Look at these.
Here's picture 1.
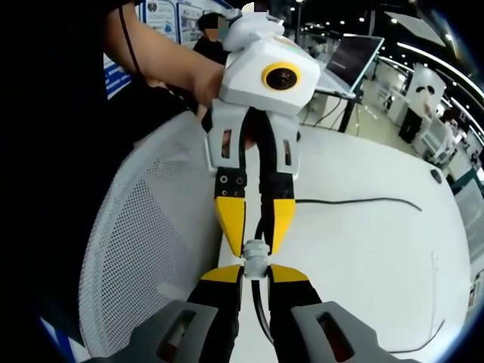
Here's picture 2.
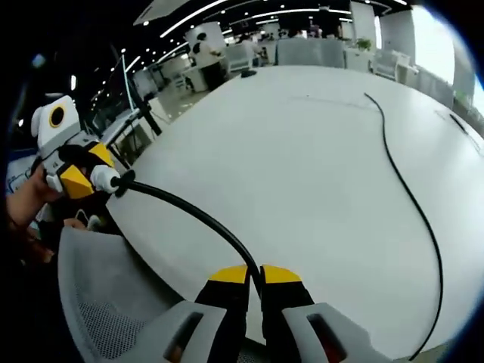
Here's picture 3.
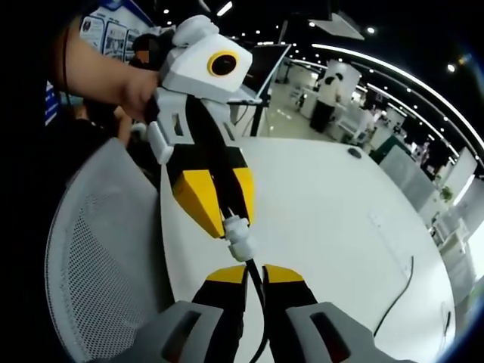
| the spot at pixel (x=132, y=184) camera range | 24.3 centimeters. |
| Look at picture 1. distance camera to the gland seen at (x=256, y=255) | 11.2 centimeters. |
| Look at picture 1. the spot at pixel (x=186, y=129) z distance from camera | 24.2 centimeters. |
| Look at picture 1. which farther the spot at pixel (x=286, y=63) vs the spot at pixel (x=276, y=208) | The spot at pixel (x=276, y=208). |
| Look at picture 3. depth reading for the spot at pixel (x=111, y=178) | 18.8 centimeters. |
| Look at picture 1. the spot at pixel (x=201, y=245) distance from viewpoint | 25.4 centimeters. |
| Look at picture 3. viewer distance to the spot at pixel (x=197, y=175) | 10.1 centimeters. |
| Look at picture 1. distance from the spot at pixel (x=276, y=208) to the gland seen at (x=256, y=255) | 4.0 centimeters. |
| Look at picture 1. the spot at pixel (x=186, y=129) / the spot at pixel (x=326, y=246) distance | 31.8 centimeters. |
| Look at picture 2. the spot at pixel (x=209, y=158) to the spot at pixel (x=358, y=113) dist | 41.4 centimeters. |
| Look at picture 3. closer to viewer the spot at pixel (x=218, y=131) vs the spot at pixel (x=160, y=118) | The spot at pixel (x=160, y=118). |
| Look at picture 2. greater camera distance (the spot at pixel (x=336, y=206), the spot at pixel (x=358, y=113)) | The spot at pixel (x=358, y=113). |
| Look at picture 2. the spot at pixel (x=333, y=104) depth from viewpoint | 37.4 centimeters. |
